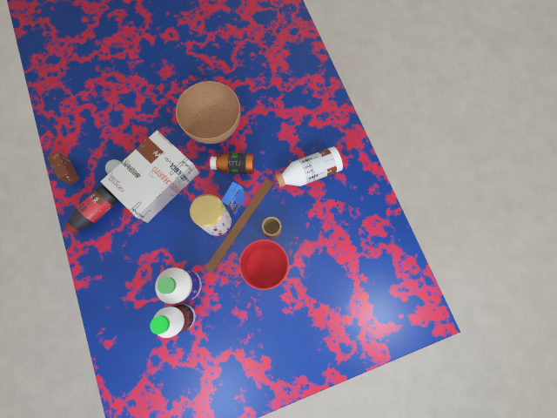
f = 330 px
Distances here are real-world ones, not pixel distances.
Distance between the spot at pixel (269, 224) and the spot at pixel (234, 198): 11 cm
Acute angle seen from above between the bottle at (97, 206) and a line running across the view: 47°
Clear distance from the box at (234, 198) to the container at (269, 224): 7 cm
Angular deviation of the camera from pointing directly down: 13°
